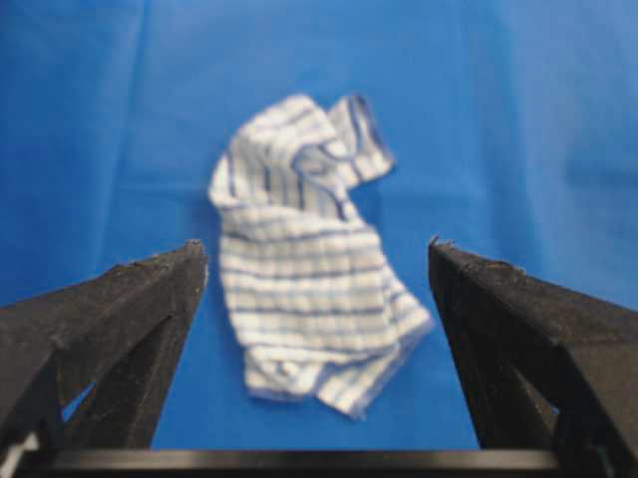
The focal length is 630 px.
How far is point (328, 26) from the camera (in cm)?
53.4
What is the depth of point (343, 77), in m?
0.510
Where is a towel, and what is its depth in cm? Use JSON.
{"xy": [304, 259], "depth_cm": 42.3}
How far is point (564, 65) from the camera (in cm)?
49.8
